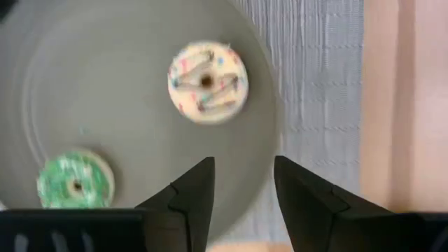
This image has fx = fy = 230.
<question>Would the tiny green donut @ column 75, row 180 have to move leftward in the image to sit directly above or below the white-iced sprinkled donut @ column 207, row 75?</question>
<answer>no</answer>
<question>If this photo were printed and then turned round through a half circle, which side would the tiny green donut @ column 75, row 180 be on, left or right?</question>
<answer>right</answer>
